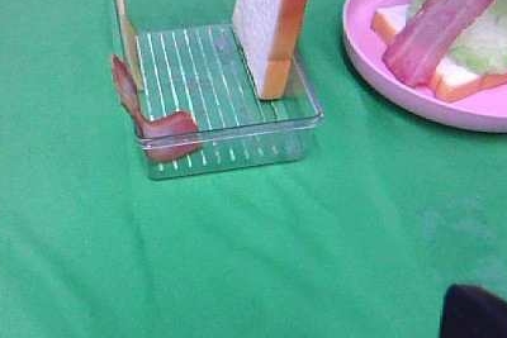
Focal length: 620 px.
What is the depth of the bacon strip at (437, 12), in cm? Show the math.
Real size ≈ 3.6 cm
Endpoints: (424, 3), (461, 31)
Size in the image = √((461 - 424)² + (31 - 3)²) = 46 px
Depth = focal length · real size / size in the image = 620 · 3.6 / 46 = 48.5 cm
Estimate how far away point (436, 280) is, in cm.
41.0
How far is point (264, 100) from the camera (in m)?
0.516
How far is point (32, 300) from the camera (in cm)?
40.3
